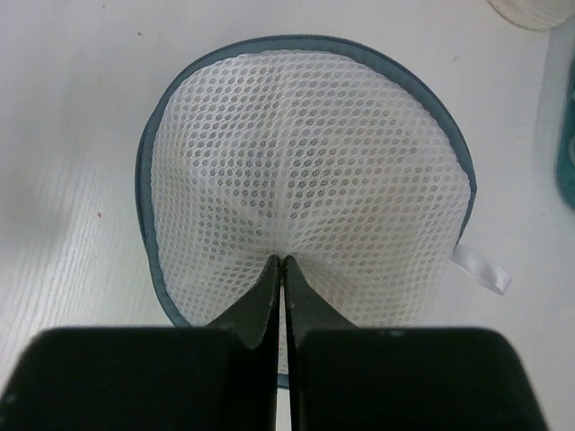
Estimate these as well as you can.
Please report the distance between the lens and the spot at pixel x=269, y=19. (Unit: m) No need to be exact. approx. 0.29 meters
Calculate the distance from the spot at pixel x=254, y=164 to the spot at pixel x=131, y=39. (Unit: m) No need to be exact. approx. 0.19 meters
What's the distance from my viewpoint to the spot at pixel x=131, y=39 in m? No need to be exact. approx. 0.26 meters
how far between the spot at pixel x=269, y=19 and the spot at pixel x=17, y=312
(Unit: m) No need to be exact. approx. 0.29 meters
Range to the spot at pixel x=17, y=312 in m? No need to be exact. approx. 0.24 meters
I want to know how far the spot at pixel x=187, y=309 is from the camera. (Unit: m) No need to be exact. approx. 0.17 meters
